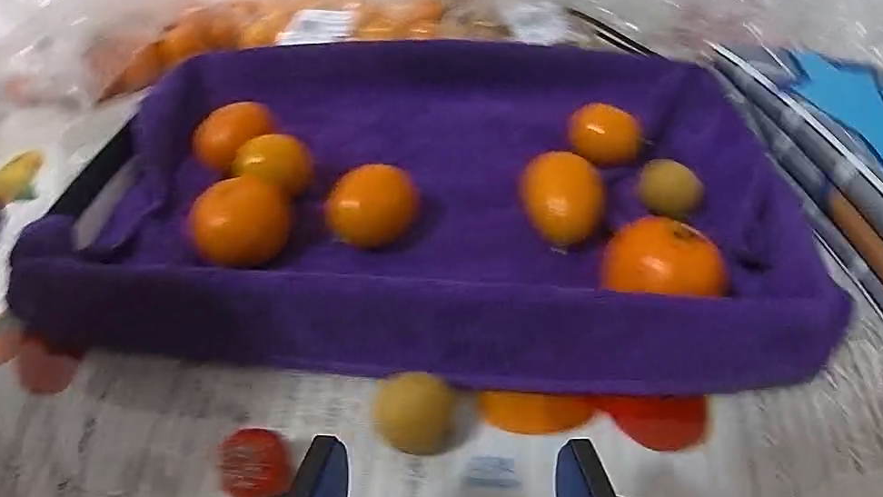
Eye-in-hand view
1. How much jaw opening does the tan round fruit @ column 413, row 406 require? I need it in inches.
Somewhere near 0.9 inches.
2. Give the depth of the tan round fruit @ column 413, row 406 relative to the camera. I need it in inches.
I'd say 6.3 inches.
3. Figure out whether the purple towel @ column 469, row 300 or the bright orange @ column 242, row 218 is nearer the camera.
The purple towel is closest.
